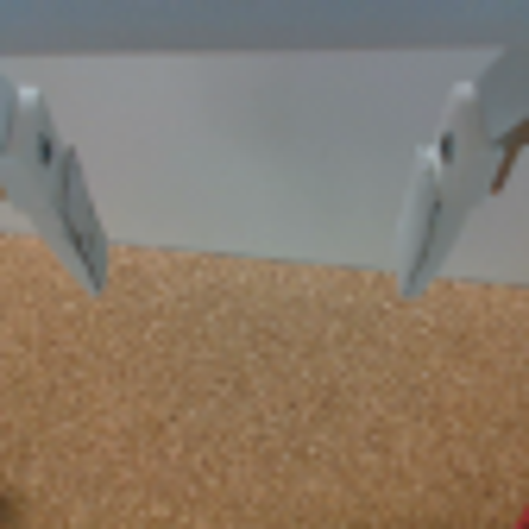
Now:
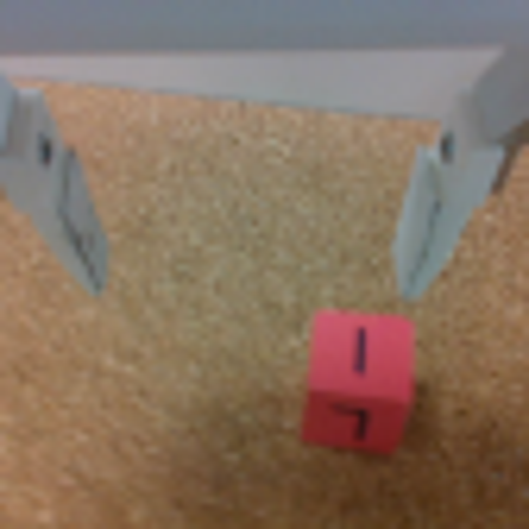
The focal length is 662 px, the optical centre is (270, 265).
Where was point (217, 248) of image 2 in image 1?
[399, 417]
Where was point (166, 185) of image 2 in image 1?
[339, 356]
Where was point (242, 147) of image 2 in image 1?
[392, 317]
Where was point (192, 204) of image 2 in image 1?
[366, 374]
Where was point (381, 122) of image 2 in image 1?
[502, 291]
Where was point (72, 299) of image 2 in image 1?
[294, 470]
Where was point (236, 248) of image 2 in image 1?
[415, 417]
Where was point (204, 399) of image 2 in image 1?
out of view
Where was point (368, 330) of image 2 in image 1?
out of view
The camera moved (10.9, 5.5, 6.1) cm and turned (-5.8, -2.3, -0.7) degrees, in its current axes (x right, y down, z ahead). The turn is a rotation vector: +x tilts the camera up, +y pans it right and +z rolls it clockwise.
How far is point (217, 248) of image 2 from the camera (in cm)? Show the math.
In image 1: (399, 417)
Lens distortion: small
With the camera's turn undone = (399, 417) rotated by (5.8, 2.3, 0.7) degrees = (423, 351)
Shift in x = 423 - 217 = 206 px
Pixels from centre = 423 - 270 = 153 px
Depth = (focal length × move right - pixels from centre × move ahead) / shift = (662 × 10.9 - 153 × 6.1) / 206 = (7215.8 - 933.3) / 206 = 6282.5 / 206 = 30.5 cm
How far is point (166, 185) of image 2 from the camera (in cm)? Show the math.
In image 1: (339, 356)
Lens distortion: small
With the camera's turn undone = (339, 356) rotated by (5.8, 2.3, 0.7) degrees = (365, 290)
Shift in x = 365 - 166 = 199 px
Pixels from centre = 365 - 270 = 95 px
Depth = (focal length × move right - pixels from centre × move ahead) / shift = (662 × 10.9 - 95 × 6.1) / 199 = (7215.8 - 579.5) / 199 = 6636.3 / 199 = 33.3 cm
